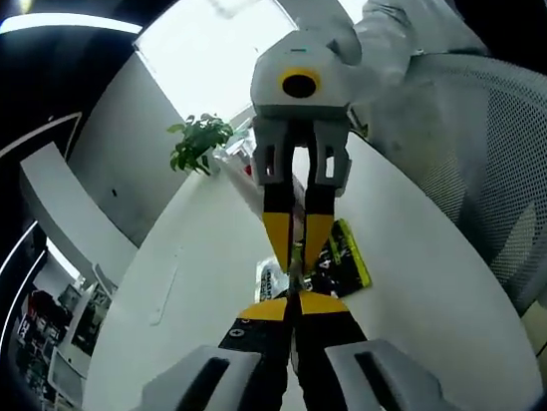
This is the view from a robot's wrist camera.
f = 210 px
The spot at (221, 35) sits 181 centimeters from the camera.
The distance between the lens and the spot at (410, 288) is 17 centimeters.
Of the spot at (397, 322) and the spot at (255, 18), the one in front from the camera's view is the spot at (397, 322).
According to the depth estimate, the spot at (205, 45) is 186 centimeters from the camera.
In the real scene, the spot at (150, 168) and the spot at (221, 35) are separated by 197 centimeters, point to point.
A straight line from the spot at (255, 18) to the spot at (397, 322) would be 276 centimeters long.
